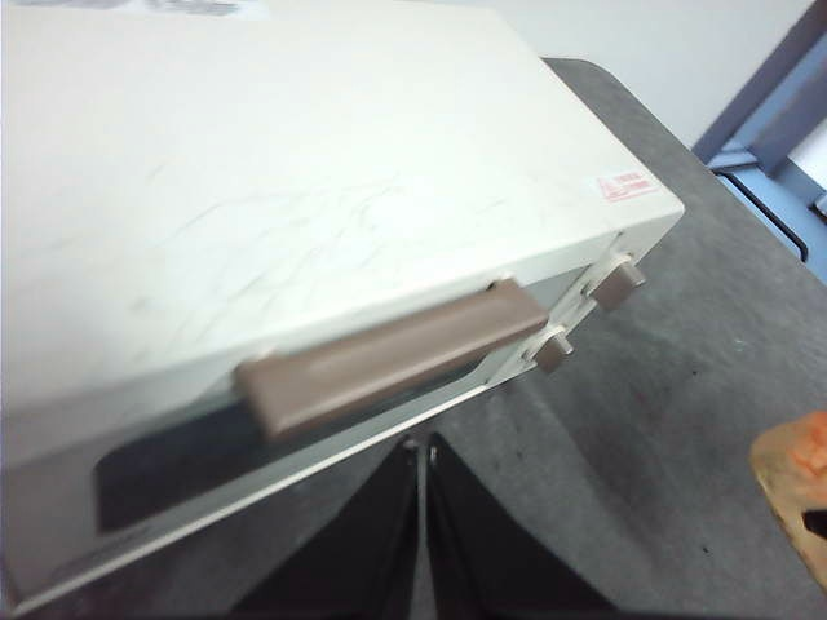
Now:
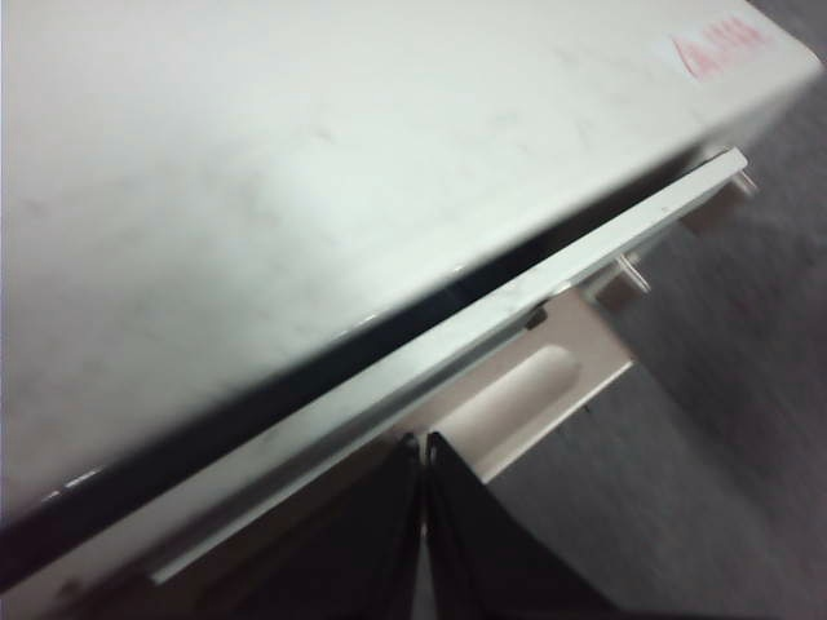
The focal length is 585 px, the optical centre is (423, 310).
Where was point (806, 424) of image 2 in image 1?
[686, 492]
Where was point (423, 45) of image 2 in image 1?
[449, 155]
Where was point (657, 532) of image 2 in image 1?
[566, 557]
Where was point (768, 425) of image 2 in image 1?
[656, 488]
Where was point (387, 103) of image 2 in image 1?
[429, 182]
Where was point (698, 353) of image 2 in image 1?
[605, 425]
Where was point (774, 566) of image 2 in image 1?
[656, 597]
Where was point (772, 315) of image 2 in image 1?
[663, 406]
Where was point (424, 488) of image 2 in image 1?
on the gripper
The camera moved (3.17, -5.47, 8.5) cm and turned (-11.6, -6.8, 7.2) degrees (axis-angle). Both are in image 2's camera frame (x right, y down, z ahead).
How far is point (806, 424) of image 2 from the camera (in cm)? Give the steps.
Match in image 1: (686, 492)
Lens distortion: small
With the camera's turn undone = (686, 492) rotated by (11.6, 6.8, -7.2) degrees = (777, 337)
Parallax in y = 337 - 424 = -87 px
Pixels from centre = 337 - 310 = 27 px
Depth = (focal length × move down - pixels from centre × move ahead) / parallax = (585 × (-5.47) - 27 × 8.5) / (-87) = (-3199.95 - 229.5) / (-87) = -3429.45 / (-87) = 39.4 cm
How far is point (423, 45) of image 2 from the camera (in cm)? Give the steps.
Match in image 1: (449, 155)
Lens distortion: small
With the camera's turn undone = (449, 155) rotated by (11.6, 6.8, -7.2) degrees = (495, 10)
Parallax in x = 495 - 423 = 72 px
Pixels from centre = 495 - 423 = 72 px
Depth = (focal length × move right - pixels from centre × move ahead) / parallax = (585 × 3.17 - 72 × 8.5) / 72 = (1854.45 - 612) / 72 = 1242.45 / 72 = 17.3 cm
